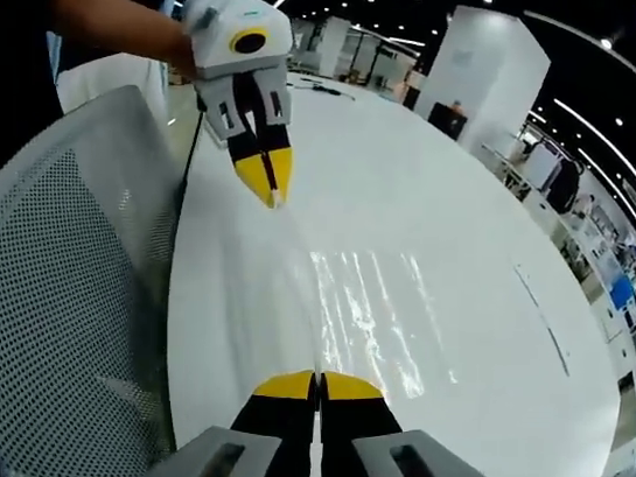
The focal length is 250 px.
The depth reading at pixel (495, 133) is 194.9 cm.
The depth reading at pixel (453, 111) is 196.8 cm.
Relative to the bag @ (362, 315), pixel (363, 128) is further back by 43.9 cm.
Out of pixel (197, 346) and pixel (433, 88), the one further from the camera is pixel (433, 88).
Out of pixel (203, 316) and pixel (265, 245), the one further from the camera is pixel (265, 245).
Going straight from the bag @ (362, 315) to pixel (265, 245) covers 12.2 cm.
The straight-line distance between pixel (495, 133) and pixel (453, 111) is 54.4 cm.
